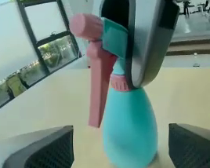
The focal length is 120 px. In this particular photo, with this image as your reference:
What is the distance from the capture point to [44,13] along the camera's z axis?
2146mm

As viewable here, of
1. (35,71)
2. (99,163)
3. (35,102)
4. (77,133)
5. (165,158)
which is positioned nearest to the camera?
(165,158)

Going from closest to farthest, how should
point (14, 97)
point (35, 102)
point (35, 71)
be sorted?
point (35, 102)
point (14, 97)
point (35, 71)

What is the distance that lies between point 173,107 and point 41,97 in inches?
22.46

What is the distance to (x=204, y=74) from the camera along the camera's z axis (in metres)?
0.282

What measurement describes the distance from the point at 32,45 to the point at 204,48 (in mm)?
3345

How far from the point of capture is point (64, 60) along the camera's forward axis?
2726 millimetres

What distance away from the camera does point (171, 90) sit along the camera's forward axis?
0.292m

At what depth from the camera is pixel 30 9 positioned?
192.7 cm

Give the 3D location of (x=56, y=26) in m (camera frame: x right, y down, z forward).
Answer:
(-1.113, -1.256, 2.413)

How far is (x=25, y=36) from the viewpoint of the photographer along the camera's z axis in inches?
78.22

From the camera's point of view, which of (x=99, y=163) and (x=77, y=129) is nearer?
(x=99, y=163)

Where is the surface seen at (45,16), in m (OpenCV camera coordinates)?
(-1.302, -1.393, 2.186)

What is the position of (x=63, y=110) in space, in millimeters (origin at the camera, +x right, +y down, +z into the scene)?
(-141, 91, 402)

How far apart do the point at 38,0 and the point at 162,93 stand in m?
2.867

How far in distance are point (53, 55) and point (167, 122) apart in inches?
105.70

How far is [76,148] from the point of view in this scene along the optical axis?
0.250 meters

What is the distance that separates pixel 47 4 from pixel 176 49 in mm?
2934

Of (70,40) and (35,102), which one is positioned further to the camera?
(70,40)

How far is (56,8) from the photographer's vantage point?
232.2 cm

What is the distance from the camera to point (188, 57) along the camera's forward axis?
6.202 ft

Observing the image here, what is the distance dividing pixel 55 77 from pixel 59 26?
2.207 metres

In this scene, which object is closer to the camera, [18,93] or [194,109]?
[194,109]
